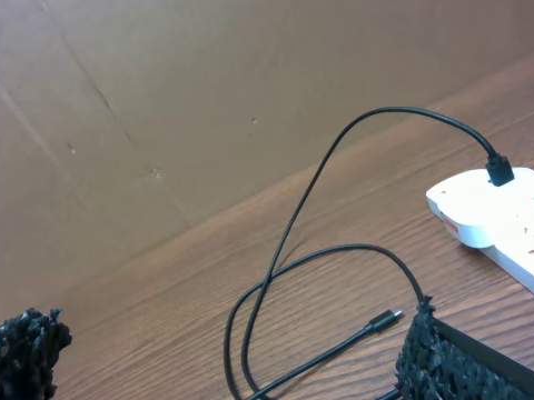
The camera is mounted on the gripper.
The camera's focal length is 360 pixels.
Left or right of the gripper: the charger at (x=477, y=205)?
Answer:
right
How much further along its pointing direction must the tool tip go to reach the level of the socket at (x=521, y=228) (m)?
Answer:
~0.164m
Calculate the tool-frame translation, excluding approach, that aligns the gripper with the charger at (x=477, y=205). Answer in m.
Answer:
right by 0.187m; down by 0.048m
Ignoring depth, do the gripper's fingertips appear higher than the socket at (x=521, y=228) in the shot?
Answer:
no
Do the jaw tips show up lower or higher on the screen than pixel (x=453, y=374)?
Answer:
higher
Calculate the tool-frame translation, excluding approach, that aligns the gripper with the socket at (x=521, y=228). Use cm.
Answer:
right by 21.4cm; down by 6.0cm
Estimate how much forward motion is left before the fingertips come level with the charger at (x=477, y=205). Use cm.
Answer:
~17.9cm
